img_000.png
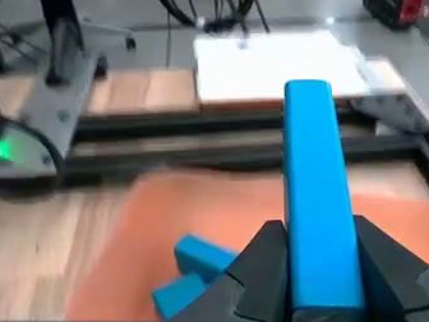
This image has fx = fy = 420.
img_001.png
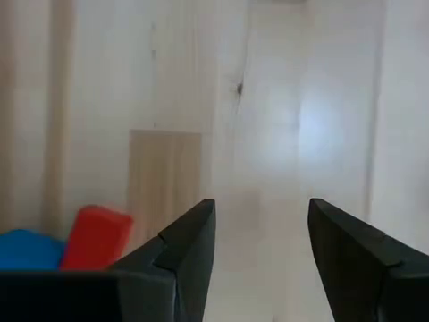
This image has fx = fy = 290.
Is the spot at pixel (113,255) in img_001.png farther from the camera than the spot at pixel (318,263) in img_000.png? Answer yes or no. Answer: Yes
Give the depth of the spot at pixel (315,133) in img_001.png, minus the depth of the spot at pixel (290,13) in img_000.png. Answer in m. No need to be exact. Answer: -2.54 m
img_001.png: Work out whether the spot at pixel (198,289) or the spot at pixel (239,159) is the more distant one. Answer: The spot at pixel (239,159)
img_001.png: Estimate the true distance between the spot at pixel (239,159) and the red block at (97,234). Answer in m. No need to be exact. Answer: 0.08 m
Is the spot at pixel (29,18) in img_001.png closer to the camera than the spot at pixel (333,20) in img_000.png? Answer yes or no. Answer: Yes
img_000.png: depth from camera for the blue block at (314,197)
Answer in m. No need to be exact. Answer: 0.10 m
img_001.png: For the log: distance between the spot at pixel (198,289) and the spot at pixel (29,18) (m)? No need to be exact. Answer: 0.16 m
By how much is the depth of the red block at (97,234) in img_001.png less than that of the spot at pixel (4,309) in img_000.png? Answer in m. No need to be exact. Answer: 0.12 m
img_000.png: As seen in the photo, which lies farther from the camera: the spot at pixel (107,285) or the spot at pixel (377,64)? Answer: The spot at pixel (377,64)
